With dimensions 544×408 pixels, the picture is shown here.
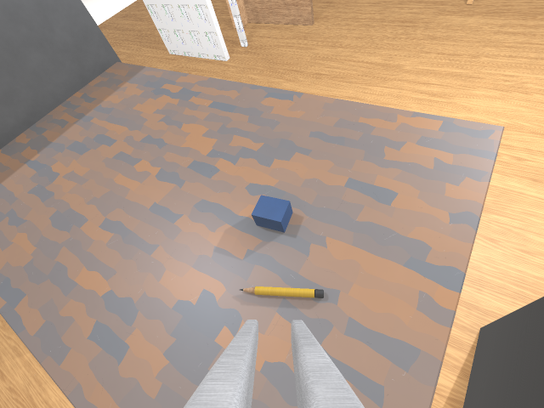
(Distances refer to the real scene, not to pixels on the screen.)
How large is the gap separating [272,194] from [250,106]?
244 millimetres

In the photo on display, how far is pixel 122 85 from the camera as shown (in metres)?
0.760

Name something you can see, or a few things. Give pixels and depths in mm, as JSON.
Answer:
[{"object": "block", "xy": [272, 213], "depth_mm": 379}, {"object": "pen", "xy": [286, 291], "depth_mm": 334}]

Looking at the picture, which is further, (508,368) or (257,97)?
(508,368)

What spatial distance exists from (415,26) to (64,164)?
266.3 centimetres

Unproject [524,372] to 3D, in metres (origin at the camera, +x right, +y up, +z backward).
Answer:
(0.595, -0.398, -0.650)

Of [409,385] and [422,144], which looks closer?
[409,385]

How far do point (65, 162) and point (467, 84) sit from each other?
2135 mm

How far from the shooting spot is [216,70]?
2502 mm

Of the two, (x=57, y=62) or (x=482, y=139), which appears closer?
(x=482, y=139)

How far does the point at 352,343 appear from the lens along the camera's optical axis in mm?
297

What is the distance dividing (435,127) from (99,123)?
0.722 m

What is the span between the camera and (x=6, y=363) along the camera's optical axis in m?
1.310

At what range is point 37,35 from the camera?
687 millimetres

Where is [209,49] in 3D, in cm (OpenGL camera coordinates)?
(-57.9, 143.0, -255.2)

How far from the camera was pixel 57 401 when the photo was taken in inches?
45.85

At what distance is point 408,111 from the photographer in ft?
1.567

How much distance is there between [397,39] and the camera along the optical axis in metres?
2.181
